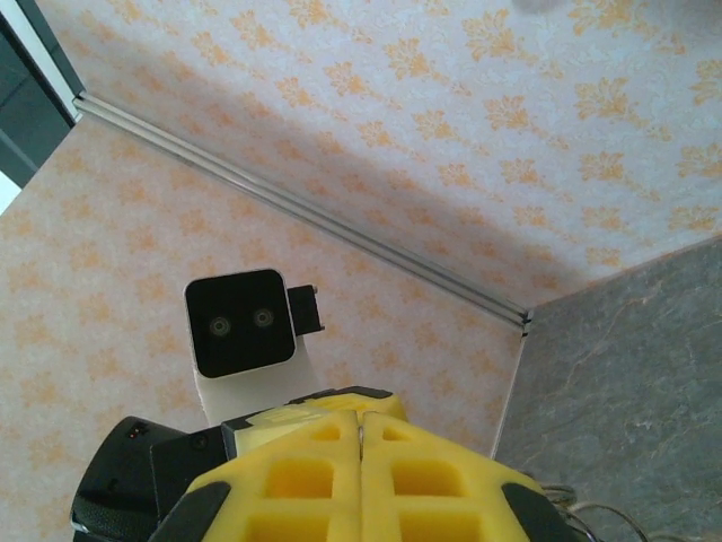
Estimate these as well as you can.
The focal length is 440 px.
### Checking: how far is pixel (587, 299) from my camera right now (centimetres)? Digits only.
68.5

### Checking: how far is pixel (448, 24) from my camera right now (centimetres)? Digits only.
41.8

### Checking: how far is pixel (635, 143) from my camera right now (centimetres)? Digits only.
44.8

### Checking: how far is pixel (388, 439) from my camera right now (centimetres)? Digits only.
7.9

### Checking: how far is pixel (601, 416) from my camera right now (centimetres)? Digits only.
54.5

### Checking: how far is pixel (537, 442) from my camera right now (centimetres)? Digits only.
63.9

